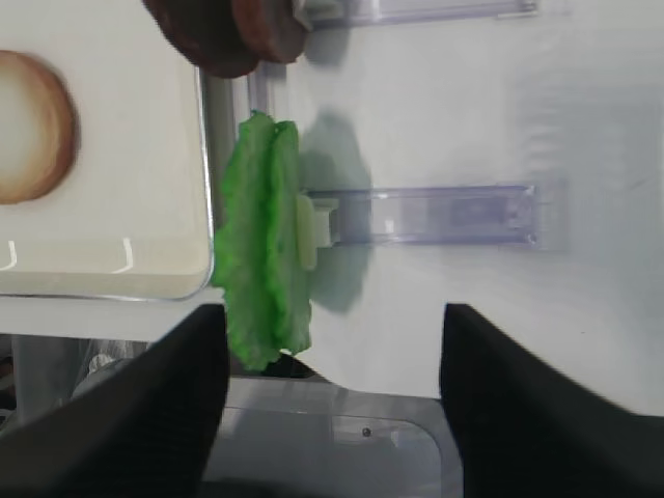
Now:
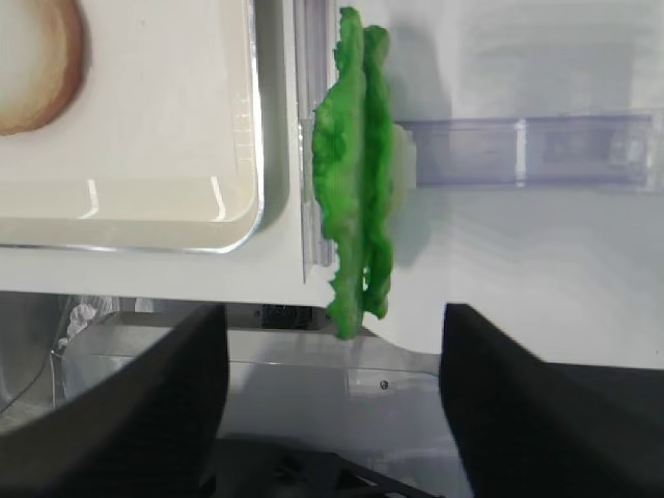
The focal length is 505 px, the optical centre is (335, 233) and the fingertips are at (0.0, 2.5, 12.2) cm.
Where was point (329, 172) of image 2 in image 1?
[216, 237]
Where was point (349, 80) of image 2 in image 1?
[235, 169]
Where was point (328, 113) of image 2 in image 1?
[218, 193]
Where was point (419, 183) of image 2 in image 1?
[340, 241]
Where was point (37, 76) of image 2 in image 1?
[35, 157]
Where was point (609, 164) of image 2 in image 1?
[506, 226]
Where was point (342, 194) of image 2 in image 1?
[225, 254]
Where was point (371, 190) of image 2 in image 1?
[261, 249]
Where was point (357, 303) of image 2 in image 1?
[260, 337]
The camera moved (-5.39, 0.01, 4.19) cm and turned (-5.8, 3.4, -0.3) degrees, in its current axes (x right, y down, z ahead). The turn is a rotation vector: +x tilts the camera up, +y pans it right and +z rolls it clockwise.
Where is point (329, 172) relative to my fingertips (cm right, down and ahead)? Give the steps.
Match in image 1: (216, 237)
Lens distortion: small
Corrected for the turn = (216, 237) rotated by (5.8, -3.4, 0.3) degrees = (183, 185)
Disparity in x = 183 - 329 = -146 px
Pixels from centre = 183 - 335 = -152 px
Depth = (focal length × move right - pixels from centre × move ahead) / disparity = (505 × (-5.39) - (-152) × 4.19) / (-146) = (-2721.95 - (-636.88)) / (-146) = -2085.07 / (-146) = 14.3 cm
Right of the camera = (x - centre x) × depth / focal length = (329 - 335) × 14.3 / 505 = -0.2 cm
Down from the camera = (y - centre y) × depth / focal length = (172 - 233) × 14.3 / 505 = -1.7 cm
Offset = (right, down, depth) - fingertips = (-0.2, -1.7, 14.3) - (0.0, 2.5, 12.2) = (-0.2, -4.2, 2.1) cm
Is that point where the fingertips would close? no
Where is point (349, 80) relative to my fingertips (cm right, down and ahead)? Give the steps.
Match in image 1: (235, 169)
Lens distortion: small
Corrected for the turn = (235, 169) rotated by (5.8, -3.4, 0.3) degrees = (202, 114)
Disparity in x = 202 - 349 = -147 px
Pixels from centre = 202 - 335 = -133 px
Depth = (focal length × move right - pixels from centre × move ahead) / disparity = (505 × (-5.39) - (-133) × 4.19) / (-147) = (-2721.95 - (-557.27)) / (-147) = -2164.68 / (-147) = 14.7 cm
Right of the camera = (x - centre x) × depth / focal length = (349 - 335) × 14.7 / 505 = 0.4 cm
Down from the camera = (y - centre y) × depth / focal length = (80 - 233) × 14.7 / 505 = -4.5 cm
Offset = (right, down, depth) - fingertips = (0.4, -4.5, 14.7) - (0.0, 2.5, 12.2) = (0.4, -7.0, 2.5) cm
Is that point where the fingertips would close? no
